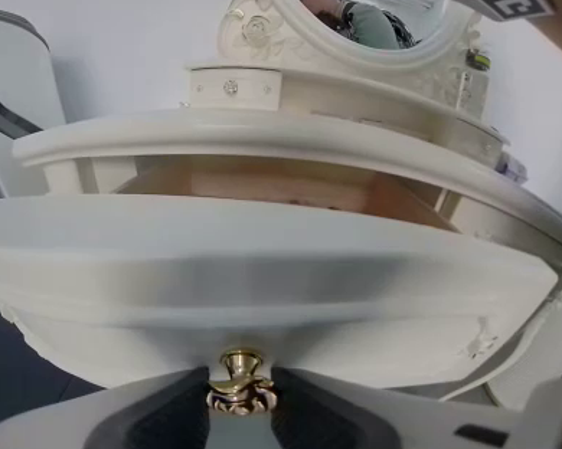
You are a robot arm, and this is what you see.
Looking at this photo, what's the depth of the brass knob at (x=242, y=370) (centimeters)? Answer in a sentence.
=> From where the picture was taken, the brass knob at (x=242, y=370) is about 8.0 cm away.
If I'm looking through this camera, how far away is the point at (x=39, y=272) (centimeters)? Answer in a sentence.
=> The point at (x=39, y=272) is at a depth of 5.5 cm.
Compare the point at (x=353, y=338) with the point at (x=192, y=302): which one is closer to the camera? Answer in a sentence.
=> Weighing the point at (x=353, y=338) against the point at (x=192, y=302) for camera distance, the nearer is the point at (x=192, y=302).
